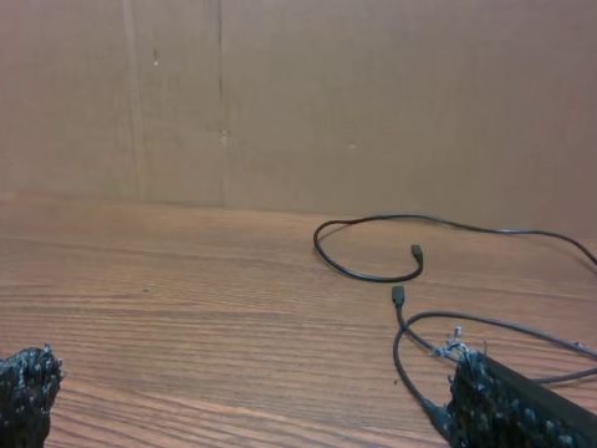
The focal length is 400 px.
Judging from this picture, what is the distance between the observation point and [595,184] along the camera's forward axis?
0.584 metres

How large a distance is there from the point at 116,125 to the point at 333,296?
0.437 m

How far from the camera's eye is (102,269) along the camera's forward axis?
0.464 meters

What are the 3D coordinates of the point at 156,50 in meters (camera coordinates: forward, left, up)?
(0.564, 0.206, 0.252)

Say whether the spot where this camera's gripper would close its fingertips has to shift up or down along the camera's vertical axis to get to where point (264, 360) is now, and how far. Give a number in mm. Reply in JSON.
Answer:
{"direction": "down", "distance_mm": 84}

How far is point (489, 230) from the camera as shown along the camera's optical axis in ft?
1.996

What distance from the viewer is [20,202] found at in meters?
0.630

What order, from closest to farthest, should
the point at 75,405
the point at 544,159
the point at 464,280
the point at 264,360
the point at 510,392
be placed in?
the point at 510,392 → the point at 75,405 → the point at 264,360 → the point at 464,280 → the point at 544,159

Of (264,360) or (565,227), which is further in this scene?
(565,227)

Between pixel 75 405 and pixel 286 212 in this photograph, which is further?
pixel 286 212

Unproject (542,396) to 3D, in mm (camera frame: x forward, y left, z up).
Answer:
(75, -43, -30)

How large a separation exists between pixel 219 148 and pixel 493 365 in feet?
1.866

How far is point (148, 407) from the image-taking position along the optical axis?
29.5 cm

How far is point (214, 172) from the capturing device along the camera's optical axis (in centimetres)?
62.8

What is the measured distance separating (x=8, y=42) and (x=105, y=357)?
21.33 inches

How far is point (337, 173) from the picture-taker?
24.09 inches

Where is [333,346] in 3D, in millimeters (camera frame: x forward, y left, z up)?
(370, -31, -111)

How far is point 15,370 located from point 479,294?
0.464 metres

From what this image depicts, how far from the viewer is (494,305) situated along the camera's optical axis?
0.443 m

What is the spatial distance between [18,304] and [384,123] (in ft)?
1.655

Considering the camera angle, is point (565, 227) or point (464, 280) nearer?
point (464, 280)

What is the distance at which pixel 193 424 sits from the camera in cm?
28.5

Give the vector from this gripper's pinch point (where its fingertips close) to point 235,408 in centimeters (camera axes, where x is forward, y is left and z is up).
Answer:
(20.7, 3.8, -10.5)

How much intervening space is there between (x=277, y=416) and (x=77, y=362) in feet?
0.586

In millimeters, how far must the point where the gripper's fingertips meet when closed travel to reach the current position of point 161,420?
240

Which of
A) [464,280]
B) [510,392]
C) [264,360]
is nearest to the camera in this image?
[510,392]

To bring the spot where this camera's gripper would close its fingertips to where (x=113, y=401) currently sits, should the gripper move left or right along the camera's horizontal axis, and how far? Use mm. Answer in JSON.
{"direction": "left", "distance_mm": 133}
